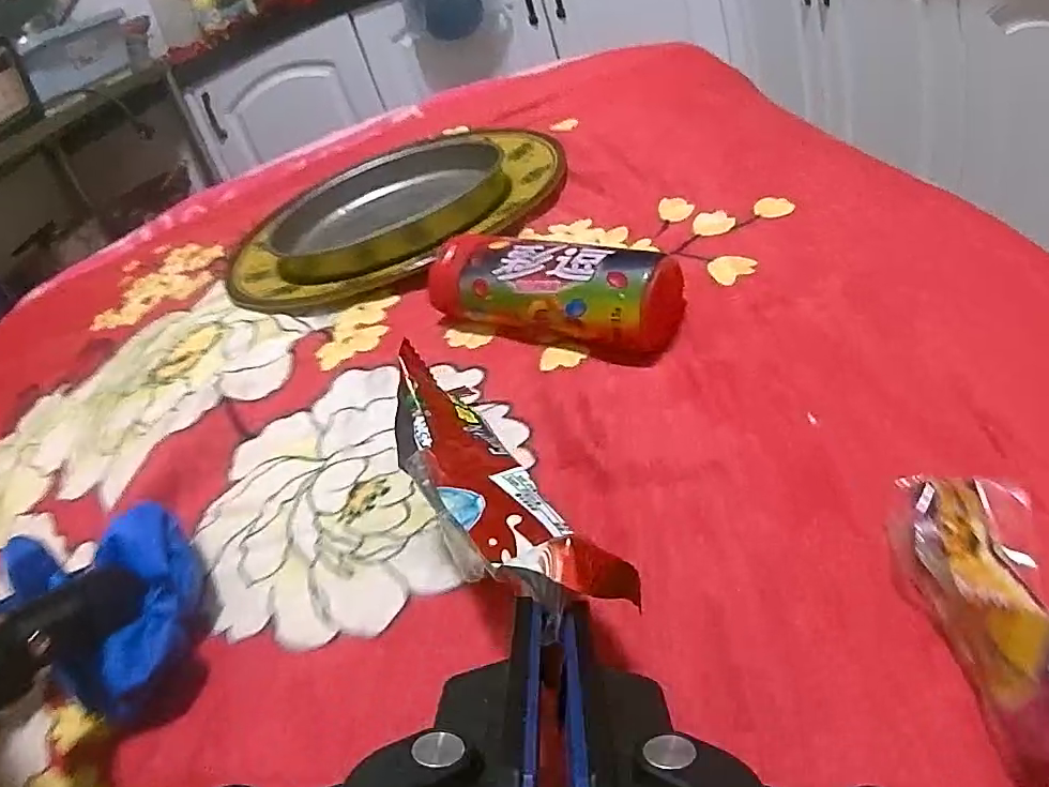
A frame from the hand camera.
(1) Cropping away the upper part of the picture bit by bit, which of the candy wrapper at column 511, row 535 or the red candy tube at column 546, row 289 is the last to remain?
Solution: The candy wrapper
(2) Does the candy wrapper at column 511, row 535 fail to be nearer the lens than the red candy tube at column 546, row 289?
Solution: No
